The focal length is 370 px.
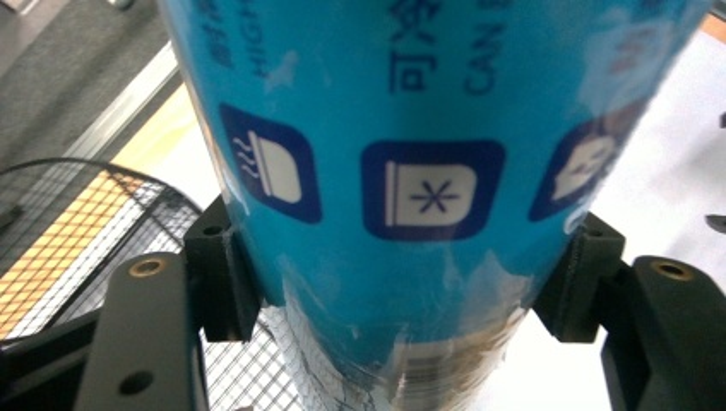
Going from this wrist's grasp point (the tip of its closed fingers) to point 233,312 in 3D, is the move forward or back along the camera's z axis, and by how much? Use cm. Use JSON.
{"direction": "back", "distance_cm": 2.9}

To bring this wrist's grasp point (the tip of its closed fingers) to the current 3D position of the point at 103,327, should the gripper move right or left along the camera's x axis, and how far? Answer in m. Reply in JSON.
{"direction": "left", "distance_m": 0.052}

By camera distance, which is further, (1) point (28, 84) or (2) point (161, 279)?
(1) point (28, 84)

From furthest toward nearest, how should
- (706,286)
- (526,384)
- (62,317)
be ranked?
(62,317) → (526,384) → (706,286)

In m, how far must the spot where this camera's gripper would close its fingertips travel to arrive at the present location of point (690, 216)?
0.35

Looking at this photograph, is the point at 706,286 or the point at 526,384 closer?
the point at 706,286

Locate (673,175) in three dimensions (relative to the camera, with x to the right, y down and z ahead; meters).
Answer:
(0.276, -0.027, 0.328)

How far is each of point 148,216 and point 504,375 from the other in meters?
0.37

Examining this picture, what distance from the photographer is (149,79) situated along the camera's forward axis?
440 mm

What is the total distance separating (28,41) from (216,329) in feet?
4.66

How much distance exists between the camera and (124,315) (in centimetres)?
6.2

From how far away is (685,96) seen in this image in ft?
1.11

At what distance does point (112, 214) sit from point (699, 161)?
558mm

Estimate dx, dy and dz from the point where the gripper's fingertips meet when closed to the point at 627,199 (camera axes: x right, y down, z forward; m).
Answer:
(0.225, -0.008, 0.217)

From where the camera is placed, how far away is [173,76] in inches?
16.44

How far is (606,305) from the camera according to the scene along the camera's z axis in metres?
0.08

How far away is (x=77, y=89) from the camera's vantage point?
3.318 ft

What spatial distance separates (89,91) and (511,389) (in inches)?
47.58

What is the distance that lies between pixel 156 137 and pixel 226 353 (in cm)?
23.5

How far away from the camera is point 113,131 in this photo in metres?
0.43

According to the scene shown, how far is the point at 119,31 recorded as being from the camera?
3.367ft

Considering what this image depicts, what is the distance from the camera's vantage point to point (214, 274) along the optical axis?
7.9 cm

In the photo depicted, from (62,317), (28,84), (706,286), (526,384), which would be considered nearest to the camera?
(706,286)

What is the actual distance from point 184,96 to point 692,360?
44.4 cm

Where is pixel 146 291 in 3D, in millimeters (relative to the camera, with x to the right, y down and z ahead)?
(-39, 16, 67)

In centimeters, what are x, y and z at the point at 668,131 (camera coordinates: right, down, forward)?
(27.7, -6.8, 33.5)
